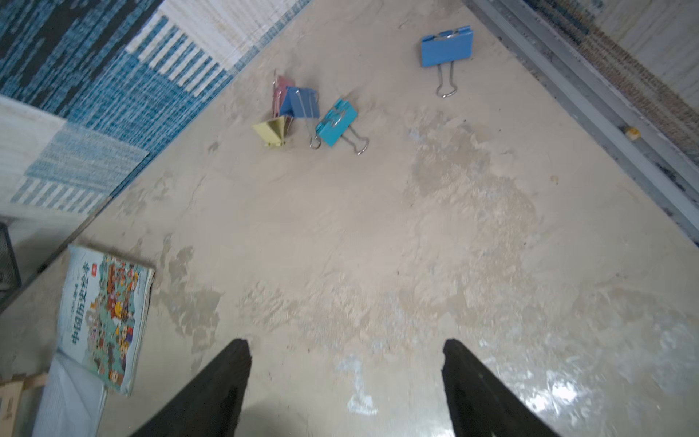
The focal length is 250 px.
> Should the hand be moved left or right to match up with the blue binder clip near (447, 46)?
right
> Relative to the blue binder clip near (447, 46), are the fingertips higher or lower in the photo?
Lower.
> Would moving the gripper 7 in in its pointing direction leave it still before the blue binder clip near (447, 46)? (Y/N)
Y.
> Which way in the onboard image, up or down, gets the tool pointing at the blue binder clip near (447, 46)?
up
